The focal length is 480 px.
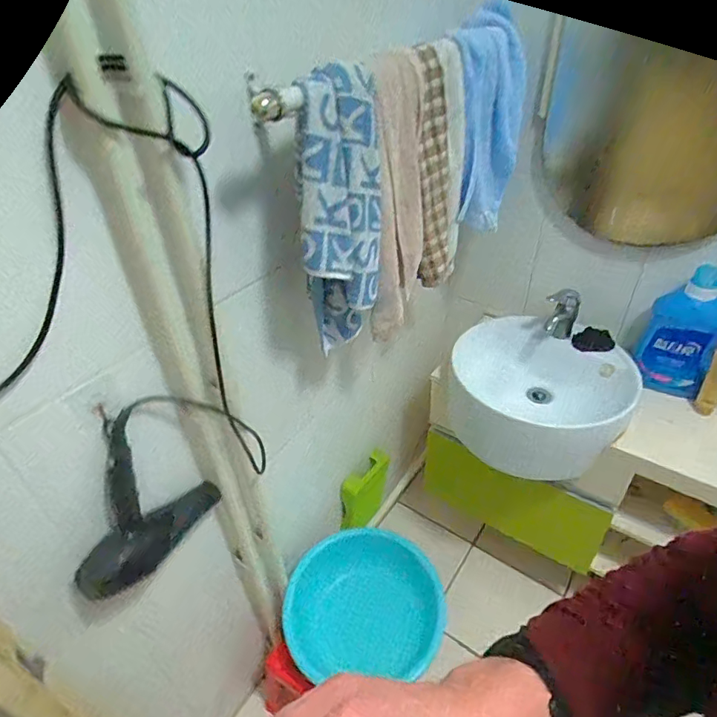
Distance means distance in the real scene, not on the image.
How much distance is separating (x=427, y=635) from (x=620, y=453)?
1.985ft

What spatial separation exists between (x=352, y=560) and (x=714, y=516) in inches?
33.17

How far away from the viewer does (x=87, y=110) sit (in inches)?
18.52

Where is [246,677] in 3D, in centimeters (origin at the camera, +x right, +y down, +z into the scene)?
(-31.4, 89.6, 135.7)

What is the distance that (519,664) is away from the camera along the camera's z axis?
1.051ft

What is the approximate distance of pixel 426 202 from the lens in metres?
0.838

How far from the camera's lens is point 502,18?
2.344ft

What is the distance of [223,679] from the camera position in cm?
131.9

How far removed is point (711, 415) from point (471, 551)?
839 millimetres

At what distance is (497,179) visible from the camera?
120.2 cm

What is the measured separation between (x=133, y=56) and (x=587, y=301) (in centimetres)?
118.6

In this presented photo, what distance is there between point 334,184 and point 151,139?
0.747 feet

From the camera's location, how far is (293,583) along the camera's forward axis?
1.124 meters

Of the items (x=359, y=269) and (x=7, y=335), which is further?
(x=359, y=269)

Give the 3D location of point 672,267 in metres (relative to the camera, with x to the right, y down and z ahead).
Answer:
(0.698, -0.202, 1.072)

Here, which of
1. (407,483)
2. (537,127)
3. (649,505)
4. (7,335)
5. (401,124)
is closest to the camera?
(7,335)

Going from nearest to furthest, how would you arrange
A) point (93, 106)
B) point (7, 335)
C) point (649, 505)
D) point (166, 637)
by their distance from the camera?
1. point (93, 106)
2. point (7, 335)
3. point (649, 505)
4. point (166, 637)

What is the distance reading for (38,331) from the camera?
1.800ft

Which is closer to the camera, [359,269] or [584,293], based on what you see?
[359,269]

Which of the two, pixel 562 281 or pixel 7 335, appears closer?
pixel 7 335

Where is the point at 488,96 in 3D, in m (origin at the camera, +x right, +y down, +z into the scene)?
(0.245, -0.496, 0.913)

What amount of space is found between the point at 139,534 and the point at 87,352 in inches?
11.65

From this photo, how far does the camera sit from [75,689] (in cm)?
111.8
